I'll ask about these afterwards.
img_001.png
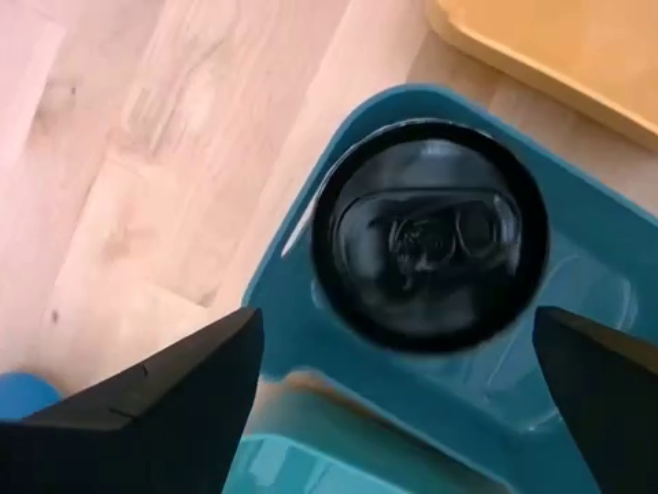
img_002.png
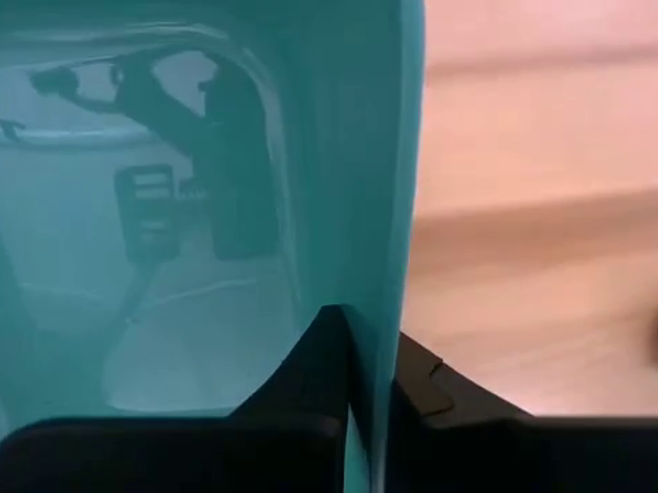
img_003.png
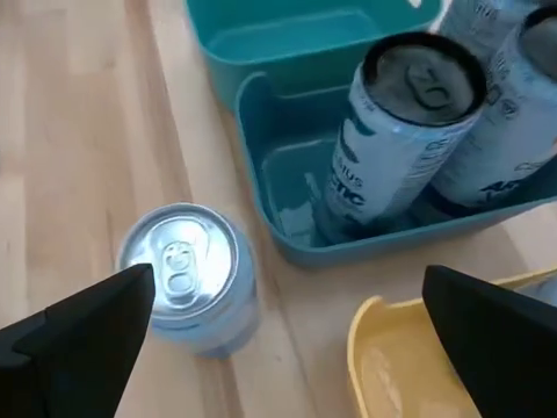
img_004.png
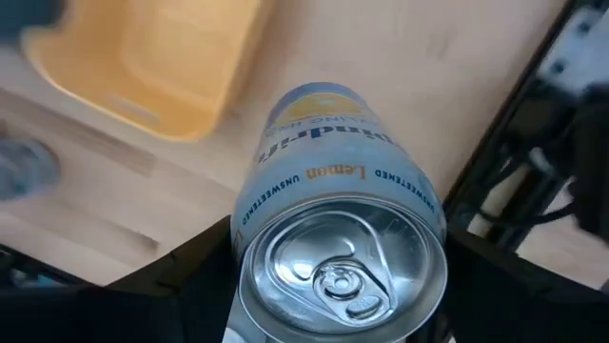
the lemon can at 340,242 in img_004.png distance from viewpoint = 0.08 m
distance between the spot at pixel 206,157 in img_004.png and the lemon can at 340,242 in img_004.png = 0.26 m
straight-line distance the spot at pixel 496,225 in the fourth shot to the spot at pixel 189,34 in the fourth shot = 0.33 m
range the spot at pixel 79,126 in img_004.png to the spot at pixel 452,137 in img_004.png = 0.37 m
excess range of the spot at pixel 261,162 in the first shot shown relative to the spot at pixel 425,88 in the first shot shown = 0.10 m
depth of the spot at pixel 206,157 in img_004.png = 0.31 m
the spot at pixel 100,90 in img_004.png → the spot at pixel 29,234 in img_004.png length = 0.24 m
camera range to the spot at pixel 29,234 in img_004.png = 0.36 m
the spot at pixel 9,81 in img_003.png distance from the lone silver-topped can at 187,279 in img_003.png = 0.35 m
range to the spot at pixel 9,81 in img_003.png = 0.37 m
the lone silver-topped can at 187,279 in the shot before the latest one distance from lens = 0.16 m
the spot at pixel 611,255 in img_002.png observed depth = 0.16 m
